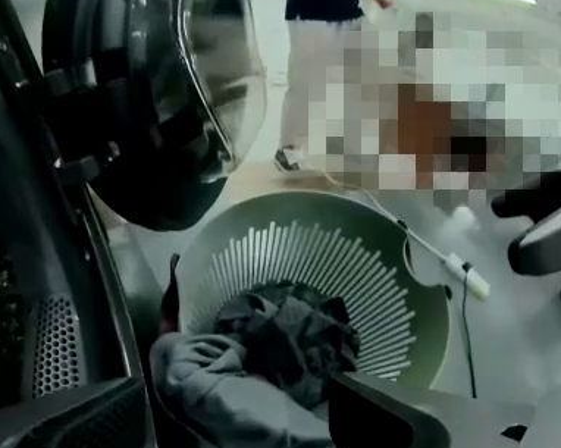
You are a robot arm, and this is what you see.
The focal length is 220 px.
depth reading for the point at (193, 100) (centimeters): 18
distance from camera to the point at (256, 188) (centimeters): 108
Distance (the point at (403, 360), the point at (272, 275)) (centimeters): 31
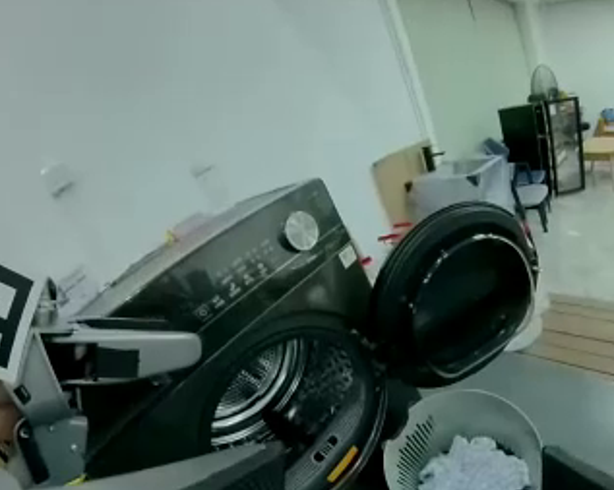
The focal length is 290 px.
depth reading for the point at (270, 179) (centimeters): 143
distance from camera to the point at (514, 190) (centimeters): 172
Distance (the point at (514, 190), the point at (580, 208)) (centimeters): 127
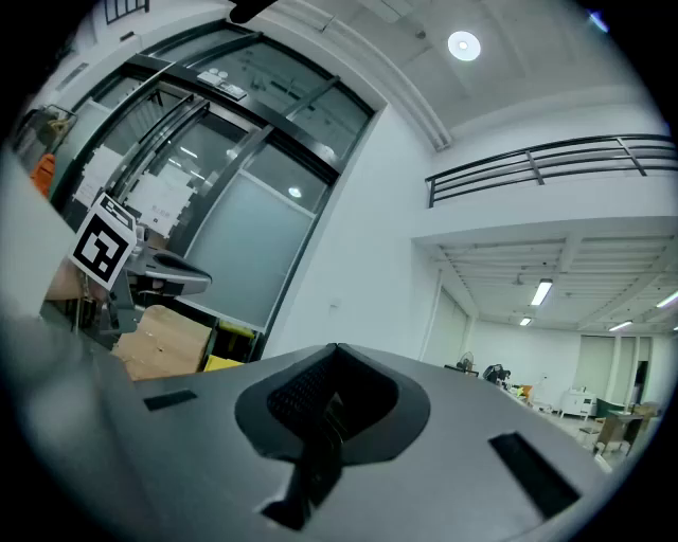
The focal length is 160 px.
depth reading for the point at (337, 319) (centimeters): 144
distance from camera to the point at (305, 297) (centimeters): 126
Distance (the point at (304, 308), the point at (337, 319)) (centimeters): 35
